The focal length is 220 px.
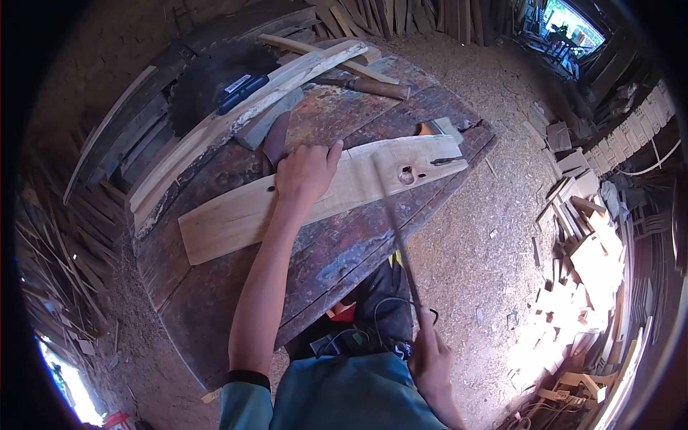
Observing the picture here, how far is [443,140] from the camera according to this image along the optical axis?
34.6cm

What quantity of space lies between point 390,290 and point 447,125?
0.376 m

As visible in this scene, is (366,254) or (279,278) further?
(366,254)

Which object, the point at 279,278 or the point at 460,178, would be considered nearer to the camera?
the point at 279,278

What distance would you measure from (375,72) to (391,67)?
5.7 cm

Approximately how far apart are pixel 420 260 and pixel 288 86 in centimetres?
94.2

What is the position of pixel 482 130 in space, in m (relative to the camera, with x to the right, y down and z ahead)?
(0.284, -0.196, 0.397)

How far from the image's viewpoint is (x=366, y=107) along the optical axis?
0.395 m

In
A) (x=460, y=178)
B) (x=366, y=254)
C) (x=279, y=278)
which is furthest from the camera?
(x=460, y=178)

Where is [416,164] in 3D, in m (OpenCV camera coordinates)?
(0.099, -0.087, 0.331)

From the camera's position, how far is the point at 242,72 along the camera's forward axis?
33.3cm

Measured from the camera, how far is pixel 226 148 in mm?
356

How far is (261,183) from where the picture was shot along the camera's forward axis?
0.302 m

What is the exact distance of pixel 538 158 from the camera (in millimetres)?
1292

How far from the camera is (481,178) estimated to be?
45.98 inches

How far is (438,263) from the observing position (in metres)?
1.036

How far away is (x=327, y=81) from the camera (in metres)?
0.416

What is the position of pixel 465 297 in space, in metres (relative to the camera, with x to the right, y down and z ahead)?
(0.582, 0.405, 0.994)

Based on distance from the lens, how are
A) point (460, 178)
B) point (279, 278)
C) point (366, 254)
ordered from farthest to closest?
1. point (460, 178)
2. point (366, 254)
3. point (279, 278)

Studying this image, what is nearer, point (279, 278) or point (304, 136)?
point (279, 278)

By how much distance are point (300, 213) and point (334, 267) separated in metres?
0.096

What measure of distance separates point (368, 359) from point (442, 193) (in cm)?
32.2

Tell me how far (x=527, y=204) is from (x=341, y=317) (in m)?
1.434
